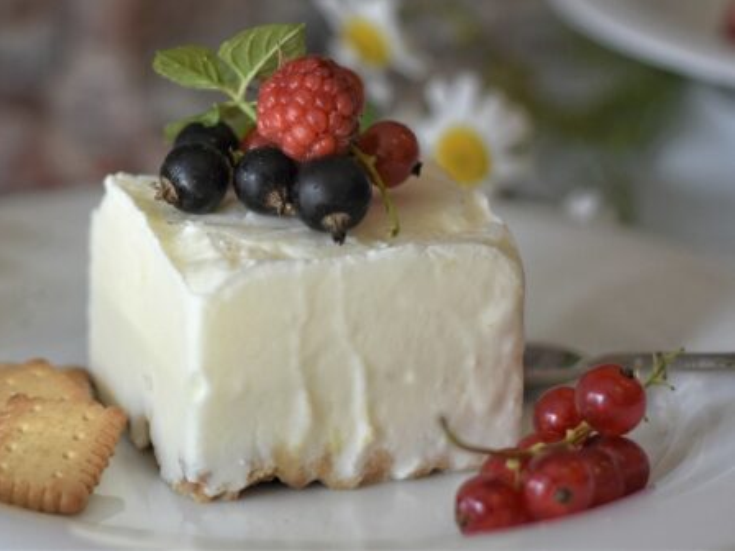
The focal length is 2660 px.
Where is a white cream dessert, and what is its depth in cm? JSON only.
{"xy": [305, 336], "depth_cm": 43.9}
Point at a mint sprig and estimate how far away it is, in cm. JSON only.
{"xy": [230, 69], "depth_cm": 46.7}
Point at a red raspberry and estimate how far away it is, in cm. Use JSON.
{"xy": [310, 107], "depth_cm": 44.1}
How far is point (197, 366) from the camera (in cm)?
43.3
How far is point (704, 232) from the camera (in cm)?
62.0
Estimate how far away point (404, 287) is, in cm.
44.2
